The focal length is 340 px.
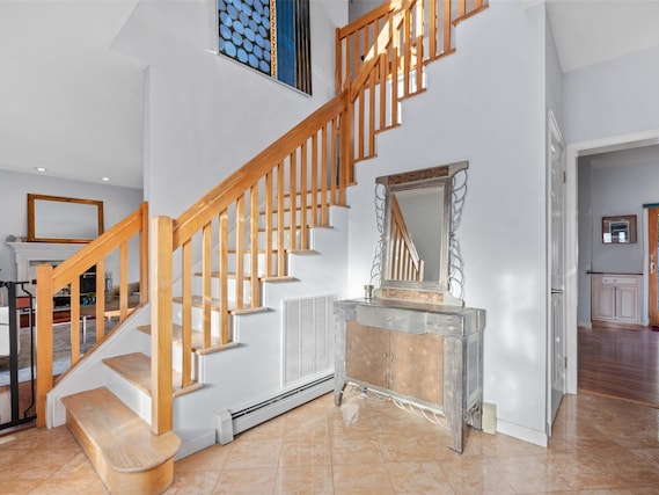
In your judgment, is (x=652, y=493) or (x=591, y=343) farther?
(x=591, y=343)

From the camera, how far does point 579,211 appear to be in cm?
545

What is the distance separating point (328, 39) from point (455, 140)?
2.69 meters

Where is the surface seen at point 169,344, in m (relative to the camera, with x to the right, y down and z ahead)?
(-0.86, 0.52, 1.85)

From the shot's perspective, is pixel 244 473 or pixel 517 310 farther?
pixel 517 310

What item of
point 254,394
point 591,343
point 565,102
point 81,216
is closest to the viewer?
point 254,394

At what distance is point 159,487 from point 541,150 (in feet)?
9.15

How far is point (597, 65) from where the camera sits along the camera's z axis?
2570 millimetres

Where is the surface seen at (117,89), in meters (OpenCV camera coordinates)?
(-1.96, -1.46, 3.20)

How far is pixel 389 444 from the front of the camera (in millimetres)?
2056

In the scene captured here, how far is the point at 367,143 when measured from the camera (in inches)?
124

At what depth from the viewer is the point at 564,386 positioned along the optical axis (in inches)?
109

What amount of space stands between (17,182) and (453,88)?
24.3 feet

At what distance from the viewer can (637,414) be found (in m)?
2.36

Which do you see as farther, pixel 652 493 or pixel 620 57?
pixel 620 57

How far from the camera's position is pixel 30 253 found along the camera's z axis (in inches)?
243

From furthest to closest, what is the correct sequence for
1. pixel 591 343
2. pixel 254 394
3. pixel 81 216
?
pixel 81 216 > pixel 591 343 > pixel 254 394

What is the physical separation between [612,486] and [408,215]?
1.93 m

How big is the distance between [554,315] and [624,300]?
442 cm

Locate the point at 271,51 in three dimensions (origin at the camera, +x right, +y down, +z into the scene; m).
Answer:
(-0.61, -2.09, 3.61)

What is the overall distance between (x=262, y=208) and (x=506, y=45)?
2484mm

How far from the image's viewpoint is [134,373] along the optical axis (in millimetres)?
2209

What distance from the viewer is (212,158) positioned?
122 inches
